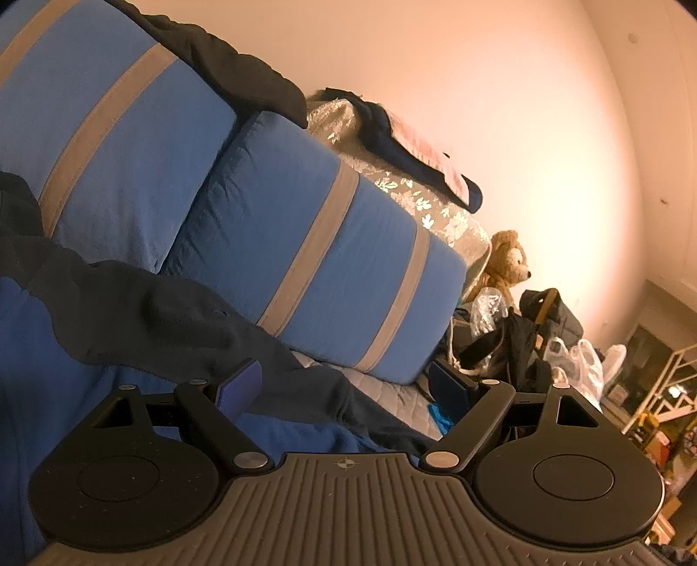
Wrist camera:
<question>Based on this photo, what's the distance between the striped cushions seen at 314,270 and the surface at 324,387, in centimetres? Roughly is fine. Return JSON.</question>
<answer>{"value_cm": 19}</answer>
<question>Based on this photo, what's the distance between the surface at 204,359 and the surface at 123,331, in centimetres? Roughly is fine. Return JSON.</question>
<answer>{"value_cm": 9}</answer>
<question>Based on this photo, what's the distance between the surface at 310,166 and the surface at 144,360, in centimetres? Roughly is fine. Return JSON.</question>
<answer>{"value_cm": 36}</answer>
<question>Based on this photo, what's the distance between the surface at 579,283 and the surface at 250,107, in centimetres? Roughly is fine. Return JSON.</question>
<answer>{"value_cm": 204}</answer>
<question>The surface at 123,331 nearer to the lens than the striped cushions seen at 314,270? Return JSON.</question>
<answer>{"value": true}</answer>
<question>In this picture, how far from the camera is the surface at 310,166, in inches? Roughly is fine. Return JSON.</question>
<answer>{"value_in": 19}</answer>
